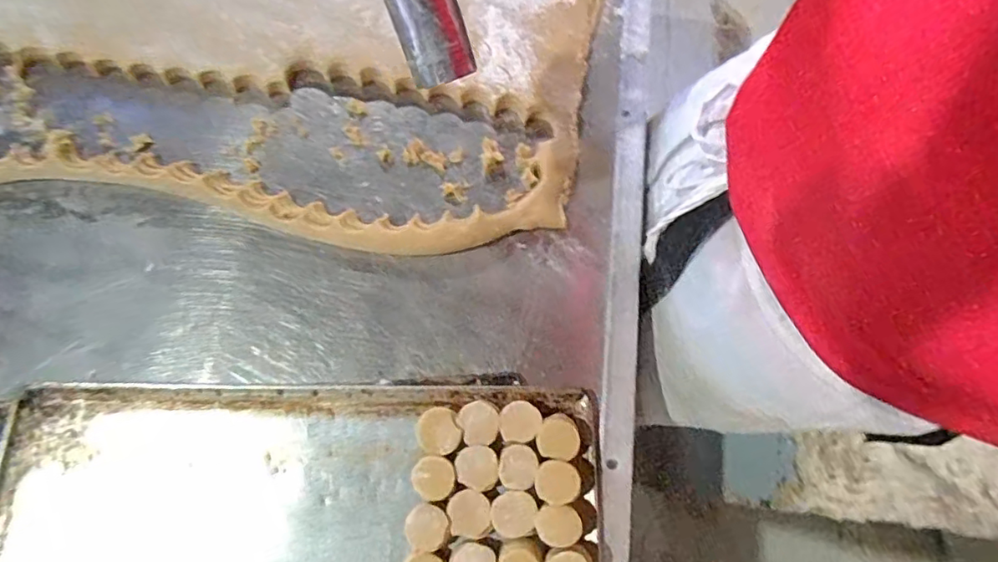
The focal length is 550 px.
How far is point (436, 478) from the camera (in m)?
0.41
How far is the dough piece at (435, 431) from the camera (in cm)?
43.8
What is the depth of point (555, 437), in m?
0.43
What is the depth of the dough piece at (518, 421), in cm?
44.0
